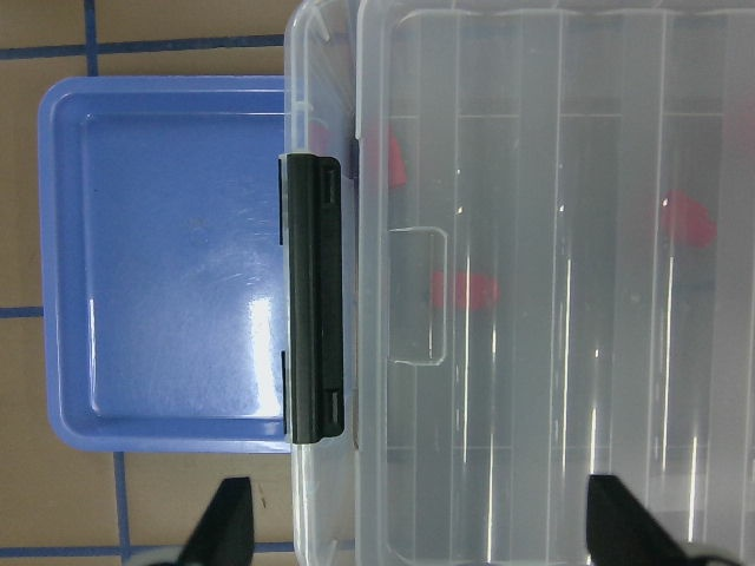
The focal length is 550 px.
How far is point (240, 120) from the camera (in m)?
0.501
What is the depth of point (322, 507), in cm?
35.8
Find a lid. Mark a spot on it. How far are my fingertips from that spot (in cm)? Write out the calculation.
Where the fingertips would meet: at (422, 481), depth ~ 16.0 cm
Lid: at (163, 254), depth ~ 51.0 cm
Ahead = object depth - fingertip depth = 51.0 - 16.0 = 35.0 cm
Right of the fingertips ~ -21.7 cm
Down from the fingertips ~ -8.5 cm
Total distance = sqrt(ahead**2 + right**2 + down**2) = sqrt(35.0**2 + (-21.7)**2 + (-8.5)**2) = 42.0 cm
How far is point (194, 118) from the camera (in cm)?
50.2
